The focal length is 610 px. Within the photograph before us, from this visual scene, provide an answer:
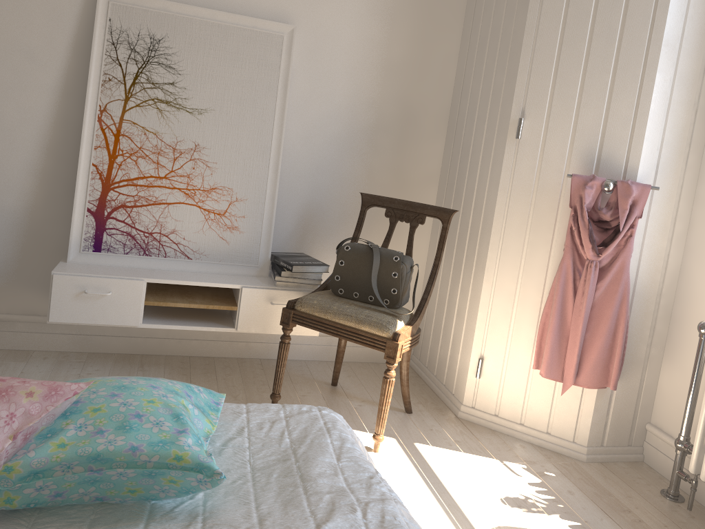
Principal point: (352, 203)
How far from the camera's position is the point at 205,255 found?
2721 millimetres

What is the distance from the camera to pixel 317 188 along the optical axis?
2969 millimetres

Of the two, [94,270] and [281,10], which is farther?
[281,10]

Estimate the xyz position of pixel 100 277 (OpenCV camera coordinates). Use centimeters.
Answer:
(-101, 30, 243)

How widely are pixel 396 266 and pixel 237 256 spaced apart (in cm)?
80

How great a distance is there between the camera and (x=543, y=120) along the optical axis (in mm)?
2461

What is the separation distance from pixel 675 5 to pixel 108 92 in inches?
89.7

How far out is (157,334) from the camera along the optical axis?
2843 millimetres

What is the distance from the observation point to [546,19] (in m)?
2.45

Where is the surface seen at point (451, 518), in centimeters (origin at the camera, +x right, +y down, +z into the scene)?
(31, 98, 189)

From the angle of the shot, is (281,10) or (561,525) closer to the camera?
(561,525)

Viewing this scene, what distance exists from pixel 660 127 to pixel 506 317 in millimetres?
961

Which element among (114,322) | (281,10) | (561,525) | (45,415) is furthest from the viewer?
(281,10)

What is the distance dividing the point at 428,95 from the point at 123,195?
1526mm

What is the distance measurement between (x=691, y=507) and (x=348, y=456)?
1.65m

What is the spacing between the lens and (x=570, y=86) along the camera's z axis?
7.91ft

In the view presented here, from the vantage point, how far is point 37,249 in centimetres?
266

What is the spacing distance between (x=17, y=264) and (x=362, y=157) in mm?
1630

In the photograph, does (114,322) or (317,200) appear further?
(317,200)

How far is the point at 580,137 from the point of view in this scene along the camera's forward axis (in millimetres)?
2394

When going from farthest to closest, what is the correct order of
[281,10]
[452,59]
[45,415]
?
1. [452,59]
2. [281,10]
3. [45,415]

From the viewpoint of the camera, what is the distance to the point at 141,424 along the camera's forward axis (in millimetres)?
952

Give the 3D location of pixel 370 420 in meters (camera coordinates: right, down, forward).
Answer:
(0.07, 0.89, 2.49)
